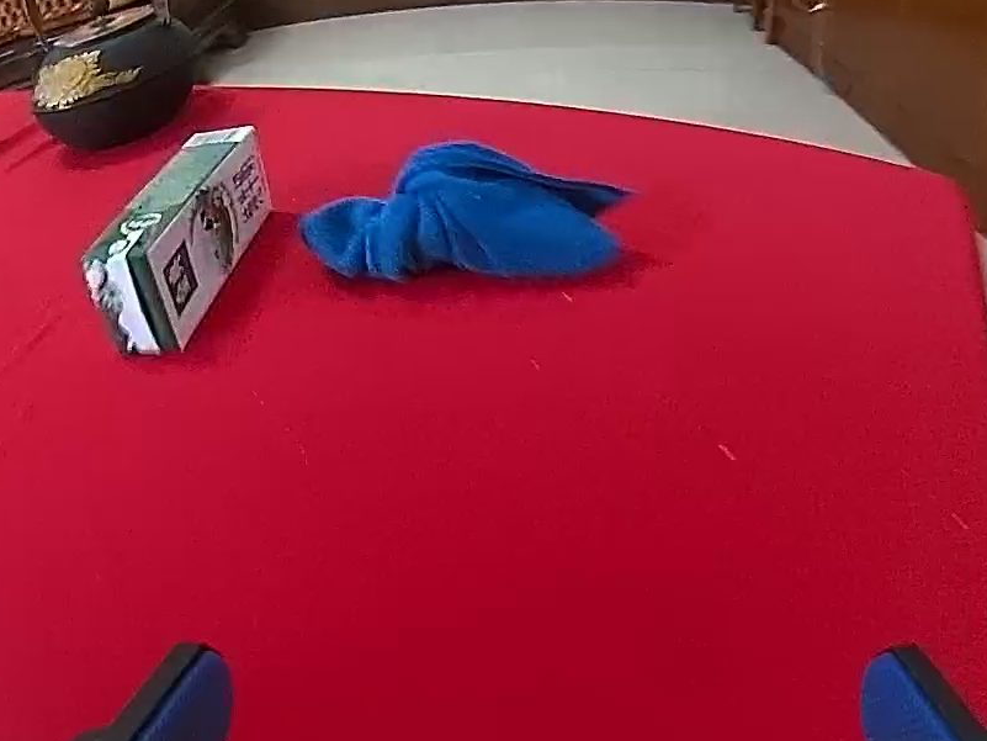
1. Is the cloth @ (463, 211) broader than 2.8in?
no
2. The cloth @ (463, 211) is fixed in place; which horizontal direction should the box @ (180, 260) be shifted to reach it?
right
